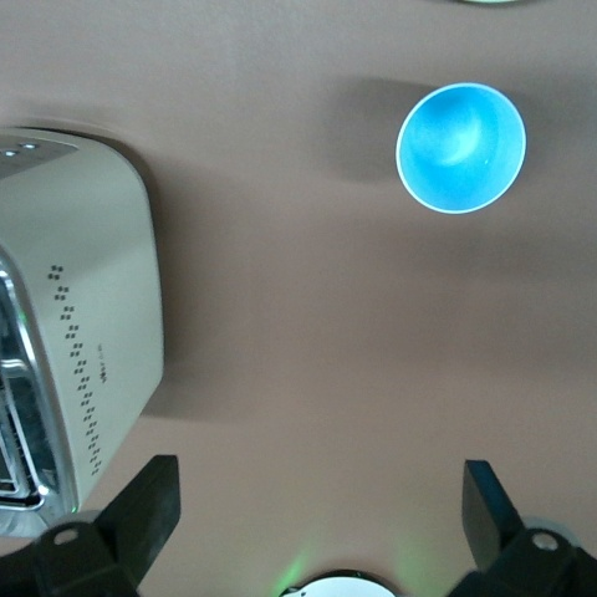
Q: Looking at the gripper, is the blue cup at <460, 152> off to its left or its right? Answer in JSON.
A: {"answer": "right"}
Q: How far ahead, along the approach direction, is the blue cup at <460, 152> from the gripper fingers? Answer in inches. Roughly is fine. Answer in JSON.
A: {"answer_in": 8}
Q: In this image, is the toaster at <56, 322> less than 4 inches from the tips of the fingers? Answer in JSON.
A: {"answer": false}
Q: up/down in my cam frame to face the blue cup at <460, 152>
Answer in JSON.
A: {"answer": "up"}
